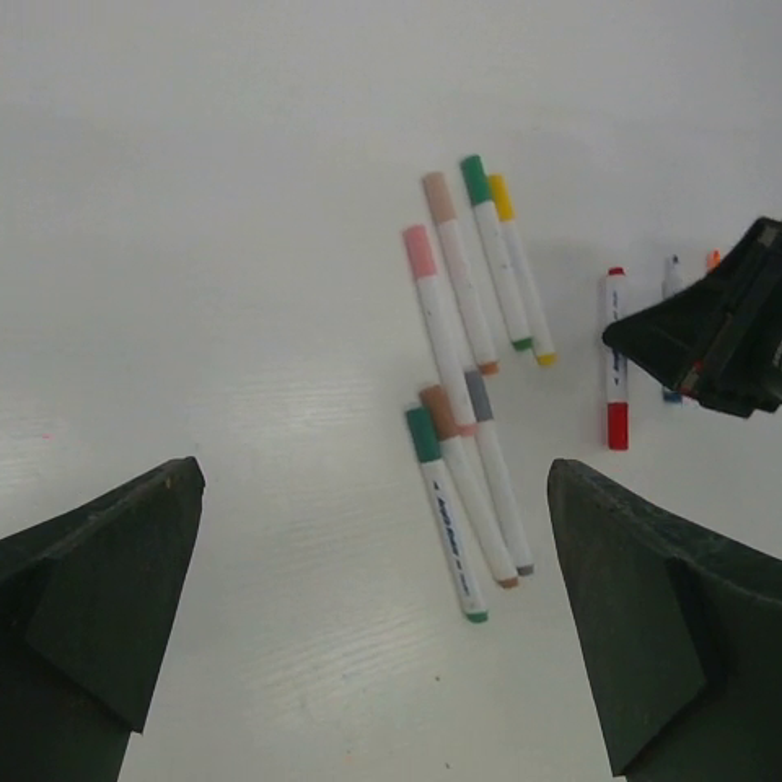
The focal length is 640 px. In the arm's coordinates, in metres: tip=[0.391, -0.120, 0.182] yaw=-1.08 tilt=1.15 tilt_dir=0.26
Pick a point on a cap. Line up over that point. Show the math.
Cap: pixel (471, 166)
Where the gripper would land: (224, 501)
Offset right in the picture ≈ 0.135 m
Offset up in the picture ≈ 0.200 m
Picture right, in the arm's axes = (cos(yaw), sin(yaw)) = (cos(-1.08), sin(-1.08)) = (0.471, -0.882)
Picture up, in the arm's axes = (-sin(yaw), cos(yaw)) = (0.882, 0.471)
Move = offset right × picture right + offset up × picture up = 0.135 × (0.471, -0.882) + 0.200 × (0.882, 0.471) = (0.240, -0.025) m
Goal = tip + move = (0.391, -0.120) + (0.240, -0.025) = (0.631, -0.145) m
Length of the move = √(0.240² + (-0.025)²) = 0.241 m
Already lined up (within 0.02 m)? 0.241 ≥ 0.02, so no
